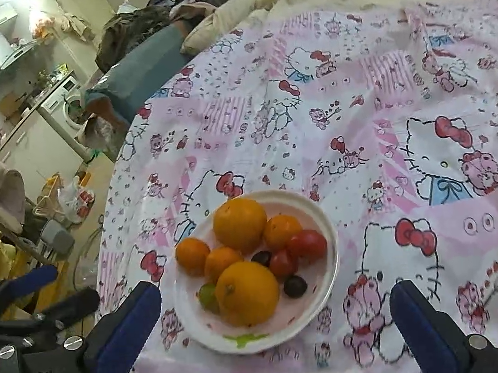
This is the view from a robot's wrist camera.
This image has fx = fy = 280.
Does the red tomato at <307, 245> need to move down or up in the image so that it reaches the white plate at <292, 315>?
down
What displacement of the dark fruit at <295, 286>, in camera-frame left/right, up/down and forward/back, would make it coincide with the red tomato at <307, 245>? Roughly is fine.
1 centimeter right, then 4 centimeters up, then 0 centimeters forward
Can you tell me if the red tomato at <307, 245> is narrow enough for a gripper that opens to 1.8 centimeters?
no
